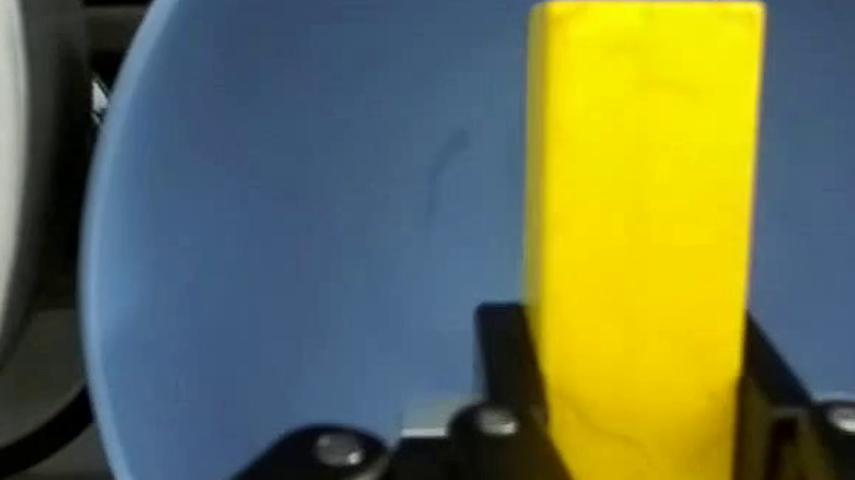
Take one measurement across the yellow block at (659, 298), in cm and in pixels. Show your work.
Physical size ~ 3.0 cm
Edges: (526, 295), (747, 300)
Size in the image = sqrt((747 - 526)**2 + (300 - 295)**2) = 221 px
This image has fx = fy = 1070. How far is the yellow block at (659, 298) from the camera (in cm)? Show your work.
Distance from the camera = focal length * physical size / size in the image = 1070 * 3.0 / 221 = 14.5 cm
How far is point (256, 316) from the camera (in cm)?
19.9
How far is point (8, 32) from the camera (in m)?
0.12
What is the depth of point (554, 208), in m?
0.15
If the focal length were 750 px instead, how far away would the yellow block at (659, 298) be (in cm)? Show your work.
Distance from the camera = focal length * physical size / size in the image = 750 * 3.0 / 221 = 10.2 cm
